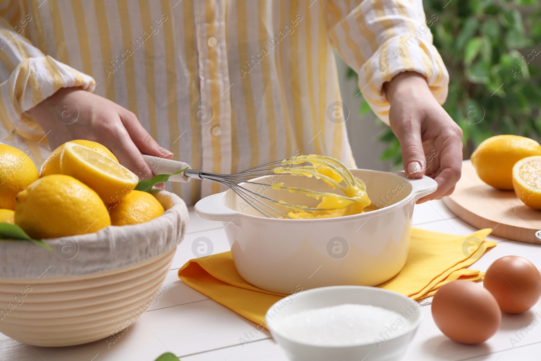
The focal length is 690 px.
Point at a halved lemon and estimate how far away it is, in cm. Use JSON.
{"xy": [97, 172], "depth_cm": 54.1}
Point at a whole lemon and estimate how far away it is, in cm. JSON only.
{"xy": [59, 208], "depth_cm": 50.6}
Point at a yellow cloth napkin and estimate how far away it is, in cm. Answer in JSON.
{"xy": [410, 282], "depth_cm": 63.5}
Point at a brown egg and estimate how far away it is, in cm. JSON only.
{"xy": [466, 312], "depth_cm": 52.7}
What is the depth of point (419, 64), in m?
0.828
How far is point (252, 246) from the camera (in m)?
0.625
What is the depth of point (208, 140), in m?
0.947
